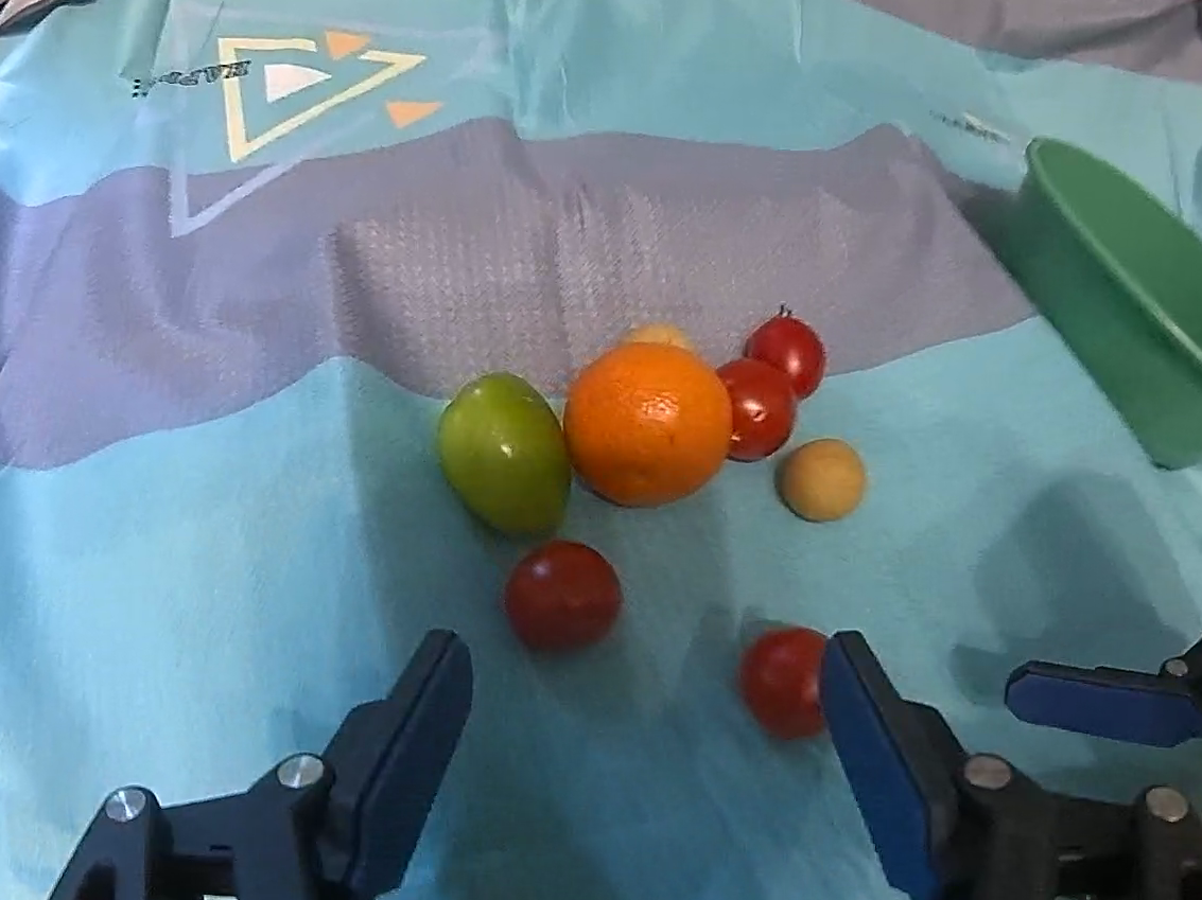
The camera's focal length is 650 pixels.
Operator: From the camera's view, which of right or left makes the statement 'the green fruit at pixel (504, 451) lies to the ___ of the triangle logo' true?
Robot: right
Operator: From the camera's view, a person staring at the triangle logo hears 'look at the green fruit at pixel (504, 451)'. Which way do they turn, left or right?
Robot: right
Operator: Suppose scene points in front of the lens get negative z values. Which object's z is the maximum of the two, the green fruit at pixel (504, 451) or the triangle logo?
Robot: the green fruit
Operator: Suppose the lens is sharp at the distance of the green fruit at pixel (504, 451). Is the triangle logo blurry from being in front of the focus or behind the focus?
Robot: behind the focus
